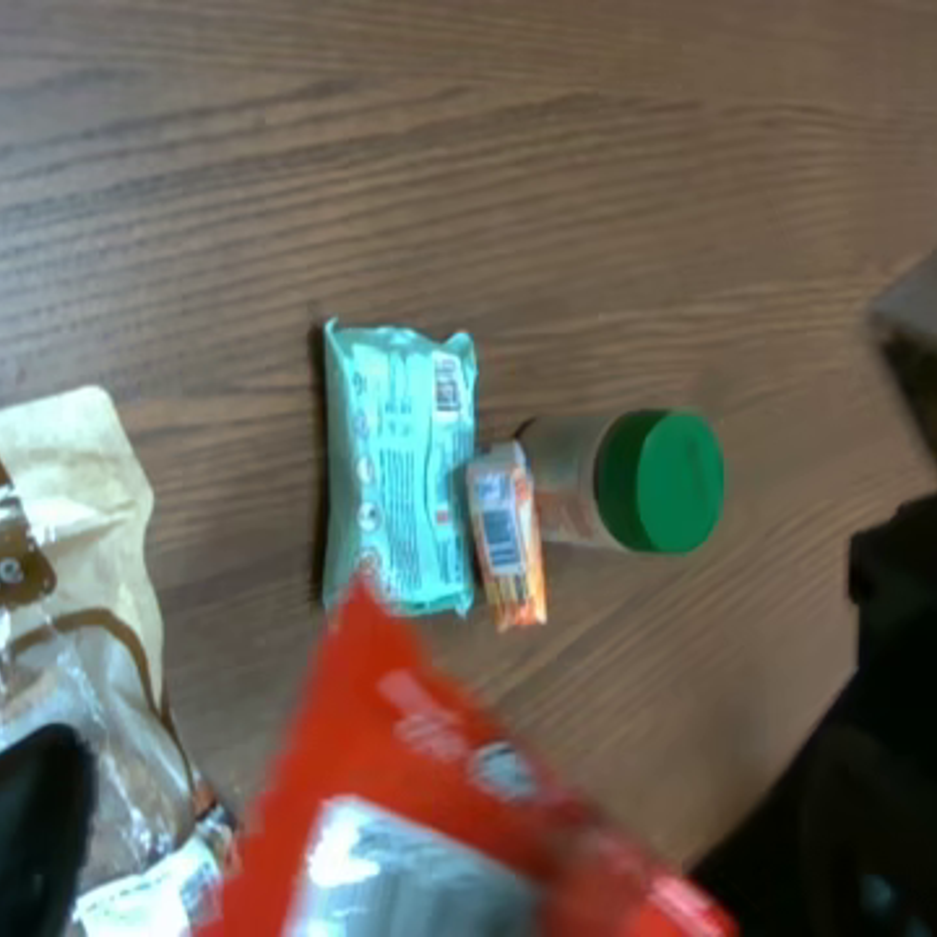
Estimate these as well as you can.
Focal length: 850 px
The red packet @ (422,834) or the green lid: which is closer to the fingertips of the gripper? Answer: The red packet
Hey, how would you shift the green lid @ (659,472) so it ends up where the teal packet @ (399,376) is? Use the camera's left/right, up/down and forward/back. (Unit: centimetres) Answer: 11.4 centimeters left, 4.1 centimeters up, 0.5 centimeters back
